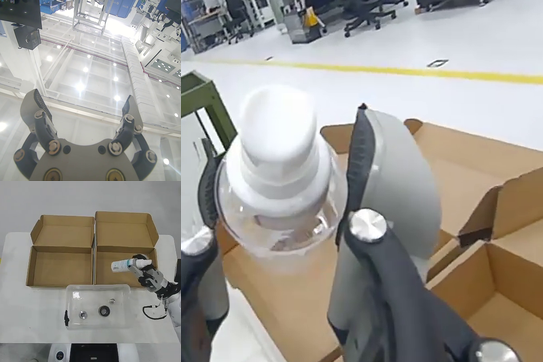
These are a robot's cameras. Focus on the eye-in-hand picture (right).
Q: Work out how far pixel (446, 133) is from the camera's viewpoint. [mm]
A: about 713mm
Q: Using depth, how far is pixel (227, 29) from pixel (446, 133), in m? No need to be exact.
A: about 6.04m
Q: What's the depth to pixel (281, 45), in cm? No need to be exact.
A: about 476cm
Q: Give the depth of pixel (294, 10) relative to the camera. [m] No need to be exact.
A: about 4.50m
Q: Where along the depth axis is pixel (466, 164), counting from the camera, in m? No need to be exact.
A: about 0.64m
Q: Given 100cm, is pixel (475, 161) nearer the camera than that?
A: yes
